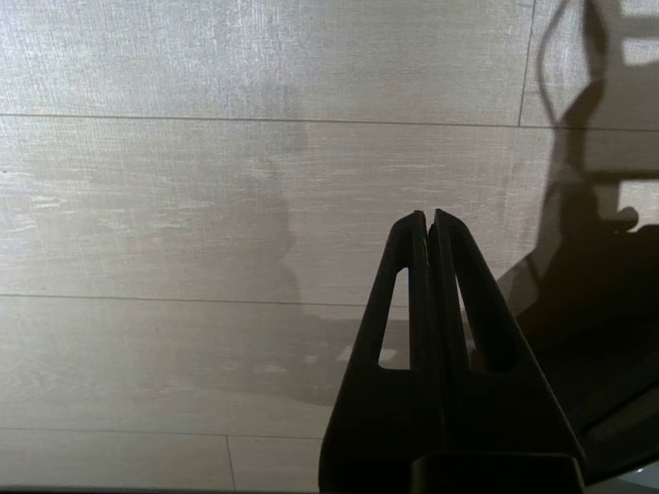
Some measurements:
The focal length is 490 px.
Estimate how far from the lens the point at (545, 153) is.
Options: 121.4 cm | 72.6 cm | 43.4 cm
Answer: 43.4 cm
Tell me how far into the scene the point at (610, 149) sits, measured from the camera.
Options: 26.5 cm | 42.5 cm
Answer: 42.5 cm
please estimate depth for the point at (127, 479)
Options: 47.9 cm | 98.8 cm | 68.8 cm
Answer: 68.8 cm
